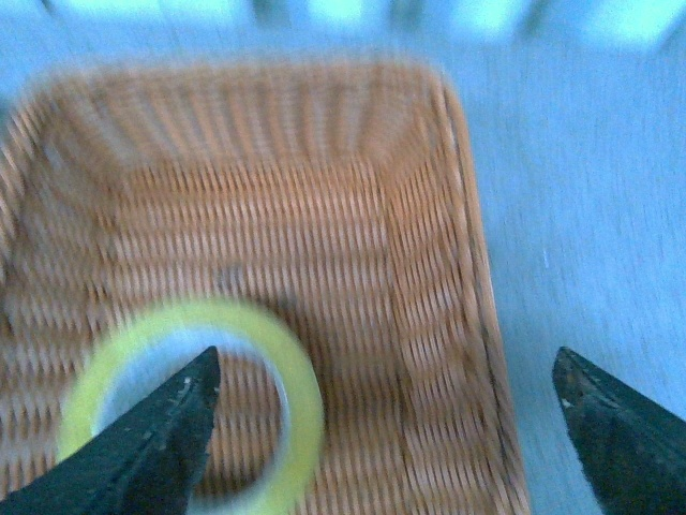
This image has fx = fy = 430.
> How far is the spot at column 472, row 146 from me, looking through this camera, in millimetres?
Approximately 308 mm.
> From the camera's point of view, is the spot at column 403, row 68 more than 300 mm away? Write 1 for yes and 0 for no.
0
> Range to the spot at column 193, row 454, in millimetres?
Approximately 85 mm.
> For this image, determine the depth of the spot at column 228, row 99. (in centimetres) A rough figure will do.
Approximately 25 cm.
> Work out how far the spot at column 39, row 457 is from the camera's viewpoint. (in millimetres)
Approximately 194 mm.
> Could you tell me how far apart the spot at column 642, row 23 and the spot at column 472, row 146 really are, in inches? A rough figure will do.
Approximately 8 in.
